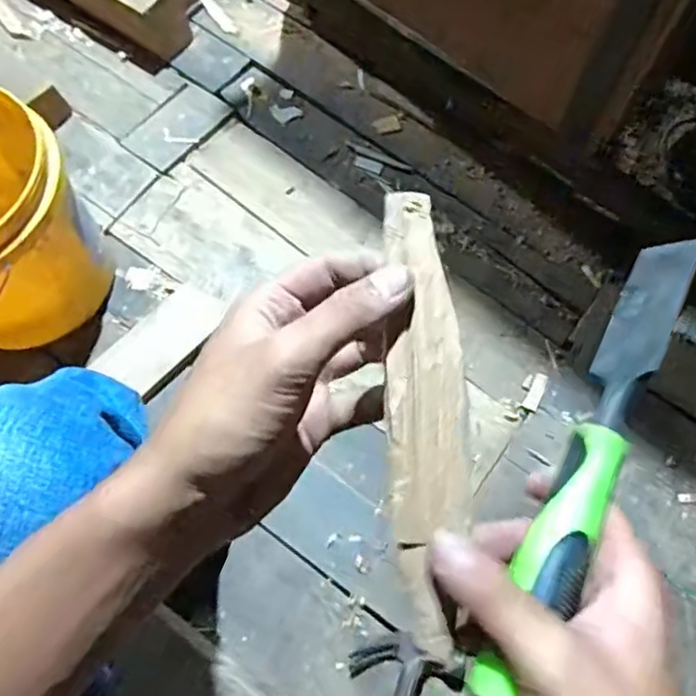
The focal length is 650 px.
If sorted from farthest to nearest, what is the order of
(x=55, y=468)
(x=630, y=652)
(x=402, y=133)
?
1. (x=402, y=133)
2. (x=55, y=468)
3. (x=630, y=652)

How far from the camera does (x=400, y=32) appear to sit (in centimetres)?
103.3

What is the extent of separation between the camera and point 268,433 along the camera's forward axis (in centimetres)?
26.2

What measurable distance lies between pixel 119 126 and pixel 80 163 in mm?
93

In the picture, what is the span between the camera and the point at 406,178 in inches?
40.14

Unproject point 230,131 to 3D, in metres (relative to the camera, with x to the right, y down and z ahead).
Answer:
(-0.190, -0.354, 1.056)

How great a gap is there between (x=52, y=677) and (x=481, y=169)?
0.905 meters

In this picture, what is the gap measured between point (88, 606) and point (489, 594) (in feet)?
0.524

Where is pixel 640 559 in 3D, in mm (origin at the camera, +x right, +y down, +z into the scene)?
(125, 90, 275)

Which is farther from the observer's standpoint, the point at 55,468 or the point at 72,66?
the point at 72,66

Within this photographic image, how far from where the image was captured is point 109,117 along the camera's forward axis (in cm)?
105.9

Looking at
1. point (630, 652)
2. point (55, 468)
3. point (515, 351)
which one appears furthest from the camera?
point (515, 351)

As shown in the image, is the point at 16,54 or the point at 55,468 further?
the point at 16,54

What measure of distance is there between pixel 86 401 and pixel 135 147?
2.482 feet

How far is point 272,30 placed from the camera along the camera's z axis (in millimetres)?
1096

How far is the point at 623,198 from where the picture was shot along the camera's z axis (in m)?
0.956

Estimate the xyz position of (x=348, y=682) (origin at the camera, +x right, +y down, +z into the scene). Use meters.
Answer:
(0.003, 0.383, 0.775)

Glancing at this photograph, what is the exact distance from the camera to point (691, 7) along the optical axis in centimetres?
83.6

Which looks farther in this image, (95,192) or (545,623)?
(95,192)

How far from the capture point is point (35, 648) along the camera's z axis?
27.7cm

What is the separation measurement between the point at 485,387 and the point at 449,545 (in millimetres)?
684

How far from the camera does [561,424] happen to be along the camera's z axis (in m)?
0.878

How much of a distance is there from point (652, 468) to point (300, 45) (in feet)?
2.834
